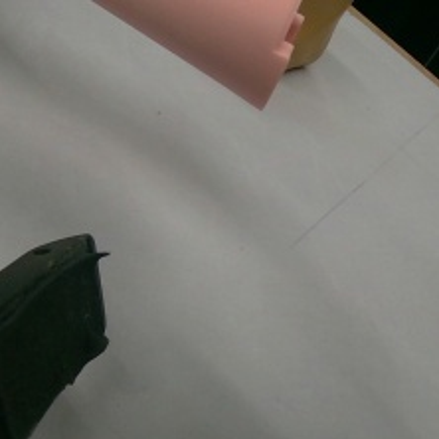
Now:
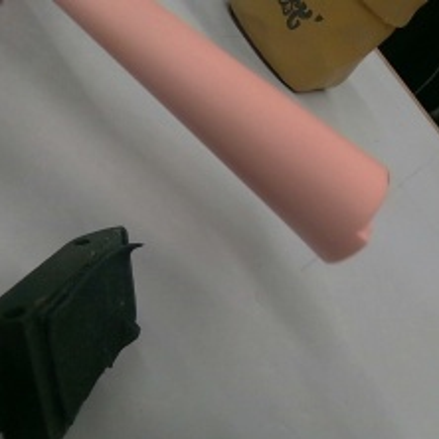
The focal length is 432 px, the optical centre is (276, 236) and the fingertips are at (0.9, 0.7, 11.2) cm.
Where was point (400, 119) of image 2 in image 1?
[394, 82]
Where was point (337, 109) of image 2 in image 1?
[320, 84]
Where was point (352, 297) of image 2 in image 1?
[353, 266]
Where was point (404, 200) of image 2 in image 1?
[407, 162]
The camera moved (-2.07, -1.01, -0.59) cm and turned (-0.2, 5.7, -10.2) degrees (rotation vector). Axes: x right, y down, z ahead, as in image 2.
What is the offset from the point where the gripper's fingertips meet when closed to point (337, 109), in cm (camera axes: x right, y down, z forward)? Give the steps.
In image 1: (320, 84)
Lens distortion: small
With the camera's turn undone = (320, 84) rotated by (0.2, -5.7, 10.2) degrees = (303, 90)
Parallax in x = 303 - 337 = -34 px
Pixels from centre = 303 - 276 = 27 px
Depth = (focal length * move right - pixels from centre * move ahead) / parallax = (432 * (-2.07) - 27 * (-0.59)) / (-34) = (-894.24 - (-15.93)) / (-34) = -878.31 / (-34) = 25.8 cm
Right of the camera = (x - centre x) * depth / focal length = (337 - 276) * 25.8 / 432 = 3.6 cm
Down from the camera = (y - centre y) * depth / focal length = (109 - 236) * 25.8 / 432 = -7.6 cm
Offset = (right, down, depth) - fingertips = (3.6, -7.6, 25.8) - (0.9, 0.7, 11.2) = (2.7, -8.3, 14.6) cm
Is that point where the fingertips would close? no
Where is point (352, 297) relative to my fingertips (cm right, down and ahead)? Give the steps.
In image 1: (353, 266)
Lens distortion: small
With the camera's turn undone = (353, 266) rotated by (0.2, -5.7, 10.2) degrees = (303, 273)
Parallax in x = 303 - 352 = -49 px
Pixels from centre = 303 - 276 = 27 px
Depth = (focal length * move right - pixels from centre * move ahead) / parallax = (432 * (-2.07) - 27 * (-0.59)) / (-49) = (-894.24 - (-15.93)) / (-49) = -878.31 / (-49) = 17.9 cm
Right of the camera = (x - centre x) * depth / focal length = (352 - 276) * 17.9 / 432 = 3.1 cm
Down from the camera = (y - centre y) * depth / focal length = (297 - 236) * 17.9 / 432 = 2.5 cm
Offset = (right, down, depth) - fingertips = (3.1, 2.5, 17.9) - (0.9, 0.7, 11.2) = (2.2, 1.8, 6.7) cm
Is that point where the fingertips would close? no
